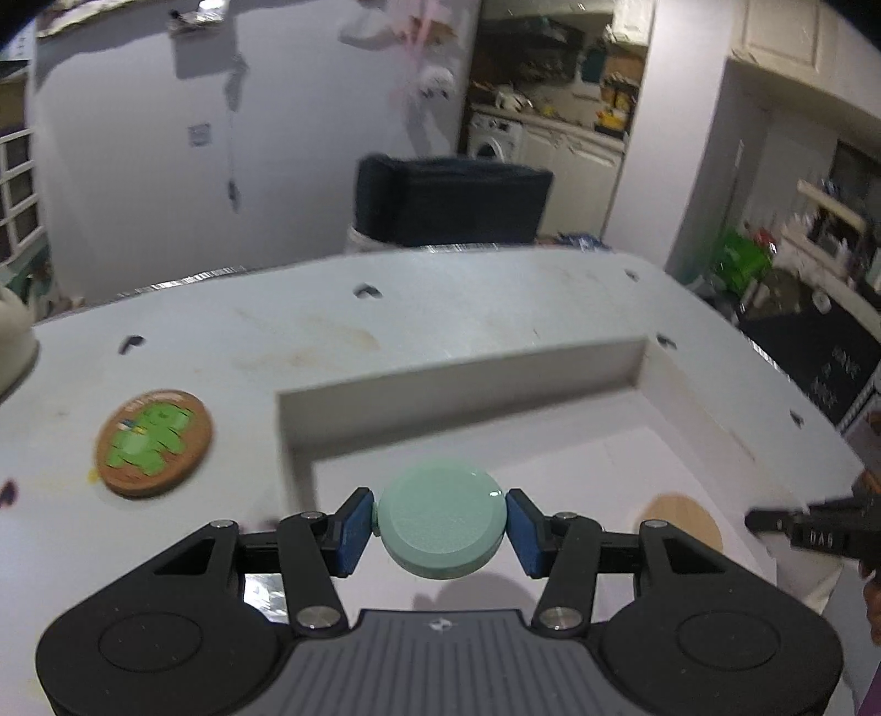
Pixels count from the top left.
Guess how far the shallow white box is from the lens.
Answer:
~27.7 centimeters
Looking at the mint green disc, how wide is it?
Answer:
~4.2 centimeters
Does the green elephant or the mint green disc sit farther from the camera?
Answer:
the green elephant
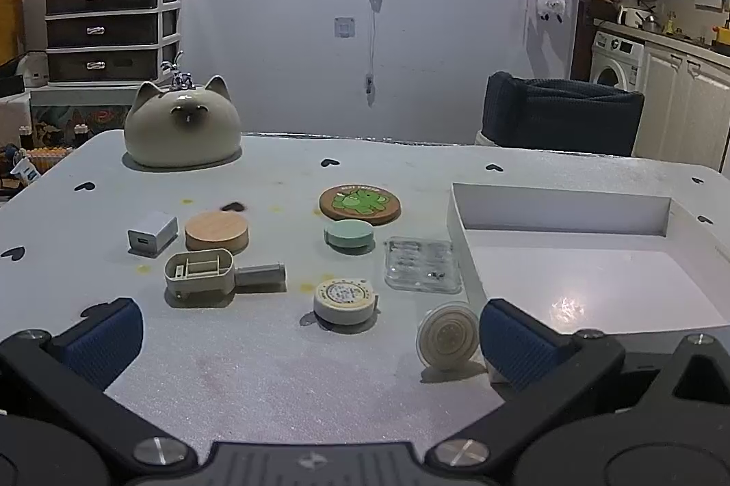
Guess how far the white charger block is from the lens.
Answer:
~49.9 centimeters
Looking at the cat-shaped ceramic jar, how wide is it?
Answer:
~11.3 centimeters
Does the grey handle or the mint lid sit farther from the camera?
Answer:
the mint lid
